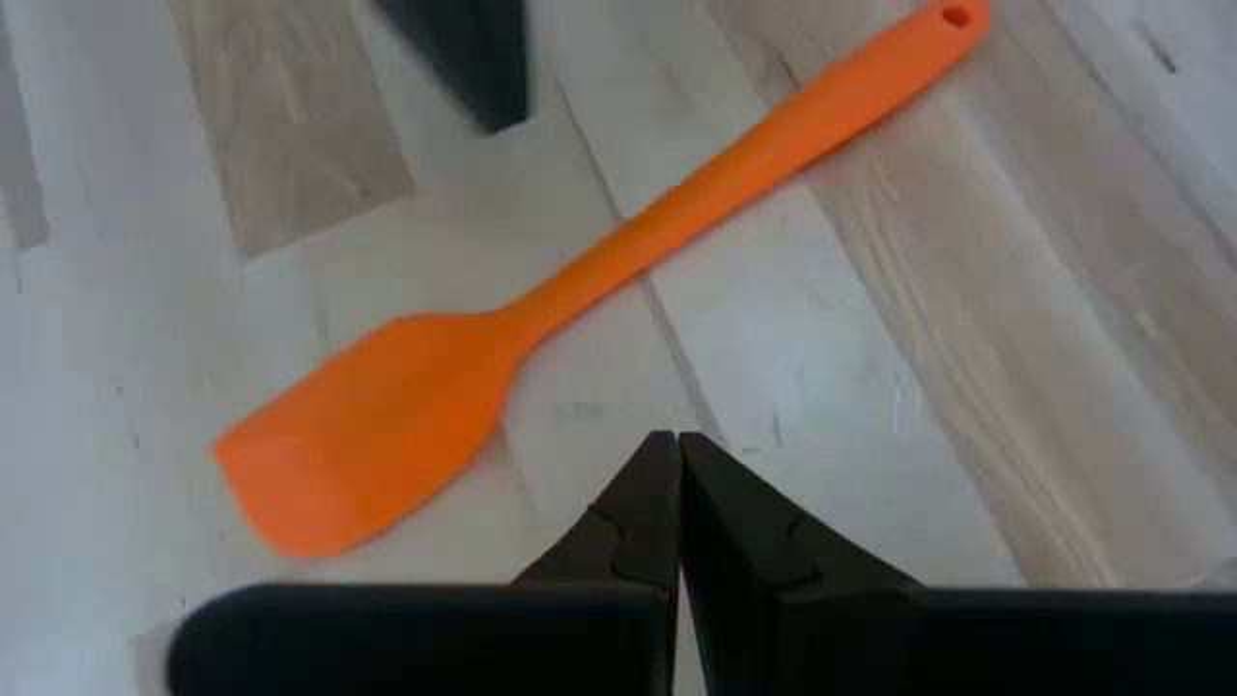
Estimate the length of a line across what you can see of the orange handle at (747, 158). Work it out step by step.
Actual size ~ 1.3 cm
Opposite edges: (736, 141), (767, 188)
Apparent size = sqrt((767 - 736)**2 + (188 - 141)**2) = 56 px
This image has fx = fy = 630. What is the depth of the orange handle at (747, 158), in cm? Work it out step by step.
Distance from the camera = focal length * actual size / apparent size = 630 * 1.3 / 56 = 14.6 cm
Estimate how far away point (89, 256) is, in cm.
15.4
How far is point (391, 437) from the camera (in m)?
0.133
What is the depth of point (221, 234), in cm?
15.4
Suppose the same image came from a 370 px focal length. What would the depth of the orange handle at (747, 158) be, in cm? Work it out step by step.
Distance from the camera = focal length * actual size / apparent size = 370 * 1.3 / 56 = 8.6 cm
